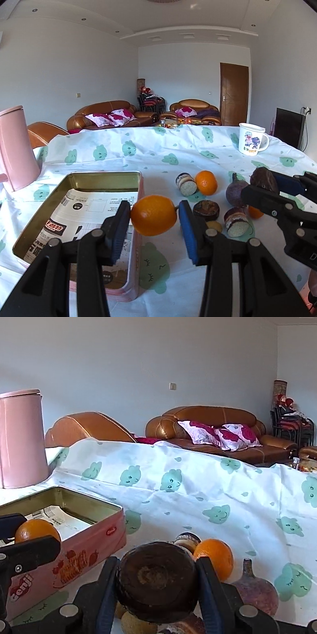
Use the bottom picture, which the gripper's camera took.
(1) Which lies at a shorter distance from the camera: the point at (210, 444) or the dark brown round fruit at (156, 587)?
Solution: dark brown round fruit at (156, 587)
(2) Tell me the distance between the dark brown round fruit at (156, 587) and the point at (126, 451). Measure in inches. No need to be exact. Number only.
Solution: 20
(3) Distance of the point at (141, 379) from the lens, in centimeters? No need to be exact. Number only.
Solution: 279
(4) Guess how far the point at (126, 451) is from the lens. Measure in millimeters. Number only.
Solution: 575
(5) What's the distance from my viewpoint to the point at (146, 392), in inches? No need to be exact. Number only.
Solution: 113
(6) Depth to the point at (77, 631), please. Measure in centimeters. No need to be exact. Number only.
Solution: 6
